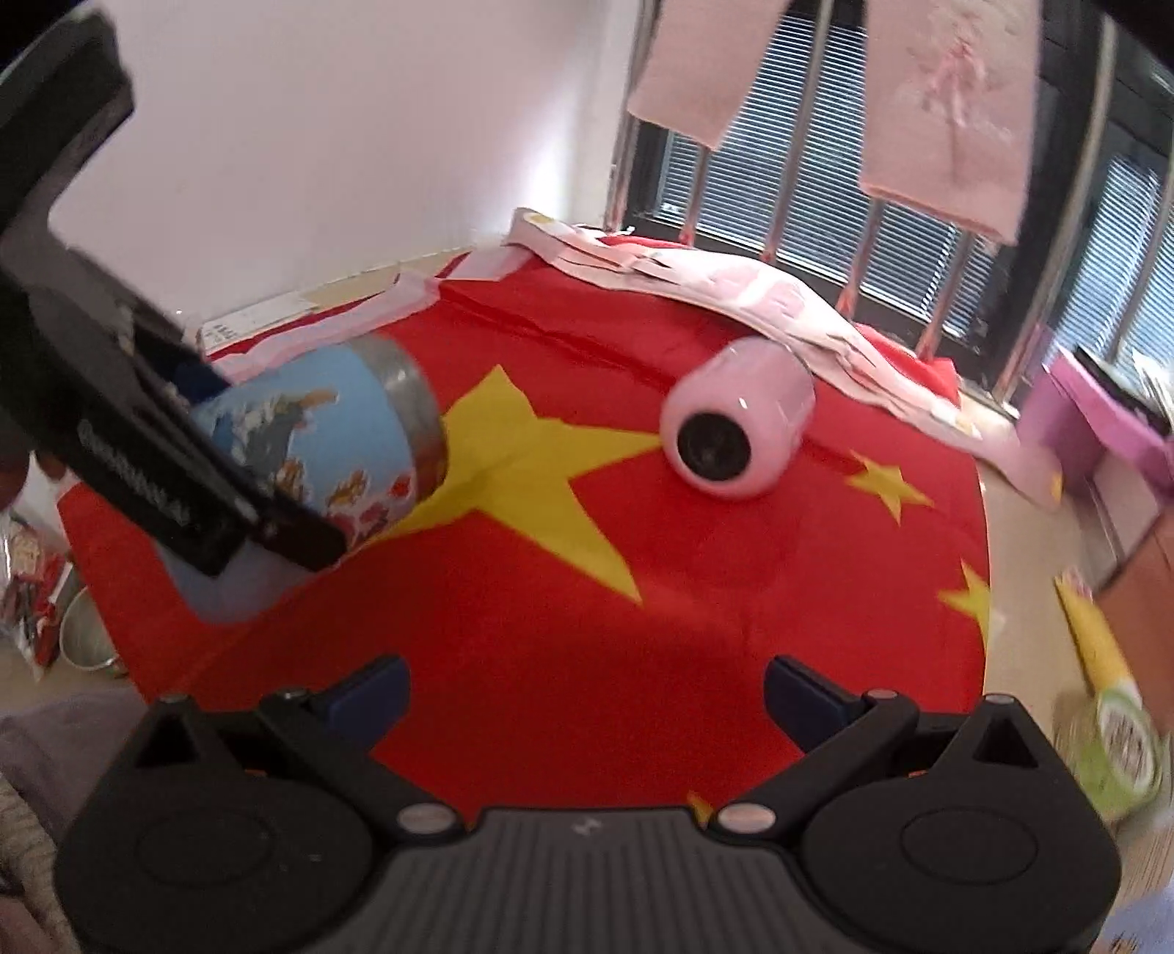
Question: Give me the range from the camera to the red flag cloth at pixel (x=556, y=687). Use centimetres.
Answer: 22.0 centimetres, roughly.

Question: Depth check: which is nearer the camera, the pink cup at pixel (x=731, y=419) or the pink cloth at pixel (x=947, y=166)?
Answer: The pink cup is closer.

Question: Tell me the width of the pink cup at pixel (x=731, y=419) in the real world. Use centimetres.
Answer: Maybe 7.9 centimetres.

